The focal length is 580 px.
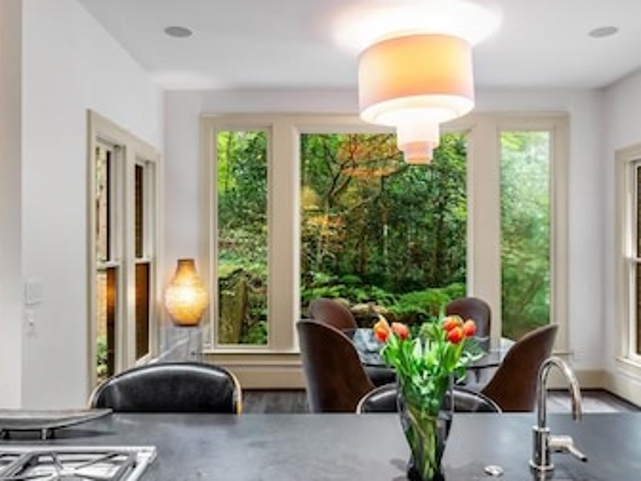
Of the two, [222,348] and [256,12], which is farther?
[222,348]

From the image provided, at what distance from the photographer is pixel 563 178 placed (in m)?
5.55

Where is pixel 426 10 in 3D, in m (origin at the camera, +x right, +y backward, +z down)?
(0.64, -3.53, -1.39)

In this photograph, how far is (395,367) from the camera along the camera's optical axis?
4.43 feet

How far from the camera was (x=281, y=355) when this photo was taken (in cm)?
555

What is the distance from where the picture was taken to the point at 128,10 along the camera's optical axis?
11.6 feet

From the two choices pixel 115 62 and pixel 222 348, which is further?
pixel 222 348

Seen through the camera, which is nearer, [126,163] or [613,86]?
[126,163]

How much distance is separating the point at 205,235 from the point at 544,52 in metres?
3.30

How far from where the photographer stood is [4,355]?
278cm

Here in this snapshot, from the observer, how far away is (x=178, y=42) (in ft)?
13.6

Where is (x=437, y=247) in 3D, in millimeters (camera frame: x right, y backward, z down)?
(1135, -5697, 62)

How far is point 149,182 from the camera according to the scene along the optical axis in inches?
203

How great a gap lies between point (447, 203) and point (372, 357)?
262cm

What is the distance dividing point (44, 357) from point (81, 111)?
1.44 metres

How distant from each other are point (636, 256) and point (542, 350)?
2802 millimetres

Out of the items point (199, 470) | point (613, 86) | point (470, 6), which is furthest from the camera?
point (613, 86)

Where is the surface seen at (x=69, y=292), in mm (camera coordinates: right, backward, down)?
(-1431, -3302, 297)

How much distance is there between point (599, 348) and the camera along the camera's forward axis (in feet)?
18.3

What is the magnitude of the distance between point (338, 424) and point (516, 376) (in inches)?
59.7

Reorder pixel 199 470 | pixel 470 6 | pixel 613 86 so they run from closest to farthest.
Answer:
1. pixel 199 470
2. pixel 470 6
3. pixel 613 86

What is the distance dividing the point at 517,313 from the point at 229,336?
2771 mm

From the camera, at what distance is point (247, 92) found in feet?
18.2
